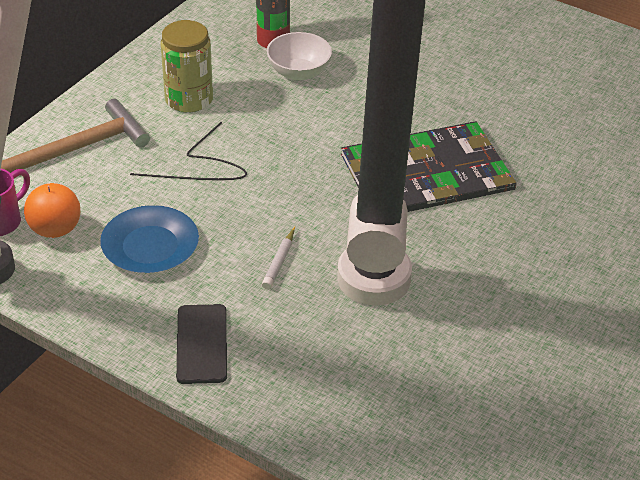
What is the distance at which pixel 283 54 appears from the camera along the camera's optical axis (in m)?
2.326

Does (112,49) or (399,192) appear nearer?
(399,192)

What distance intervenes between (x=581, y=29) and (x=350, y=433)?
103.9cm

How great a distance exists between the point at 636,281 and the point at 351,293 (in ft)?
1.403

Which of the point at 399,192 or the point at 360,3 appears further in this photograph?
the point at 360,3

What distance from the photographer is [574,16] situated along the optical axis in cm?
245.5

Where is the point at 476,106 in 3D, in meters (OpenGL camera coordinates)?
(0.268, 0.228, -2.252)

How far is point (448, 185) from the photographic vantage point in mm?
2081

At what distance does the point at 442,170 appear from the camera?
210.7 cm

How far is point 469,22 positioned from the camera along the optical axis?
2.434 metres

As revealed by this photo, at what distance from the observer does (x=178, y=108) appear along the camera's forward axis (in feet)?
7.264

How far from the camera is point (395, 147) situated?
68.11 inches

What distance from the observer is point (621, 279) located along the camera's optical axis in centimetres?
195.7

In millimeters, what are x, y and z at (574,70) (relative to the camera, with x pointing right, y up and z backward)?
(451, 300, -2332)

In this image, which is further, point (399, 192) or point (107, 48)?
point (107, 48)

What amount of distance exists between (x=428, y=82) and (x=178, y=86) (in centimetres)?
44.0

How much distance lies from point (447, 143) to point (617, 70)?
0.392 metres
